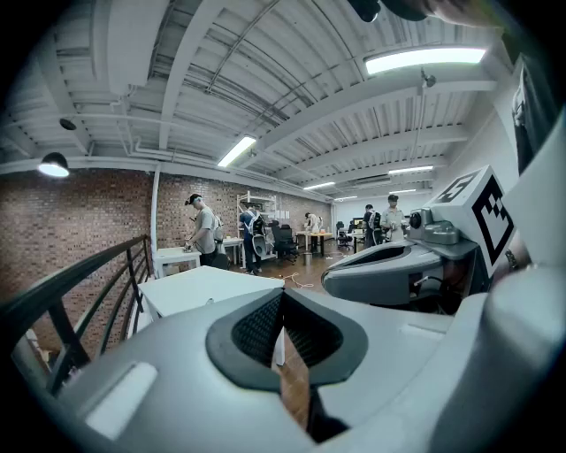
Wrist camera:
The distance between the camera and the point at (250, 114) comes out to 1.86 meters.
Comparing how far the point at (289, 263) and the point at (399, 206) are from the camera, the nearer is the point at (289, 263).
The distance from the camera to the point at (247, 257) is 2.93 meters.
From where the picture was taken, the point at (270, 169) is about 4.35 meters away.
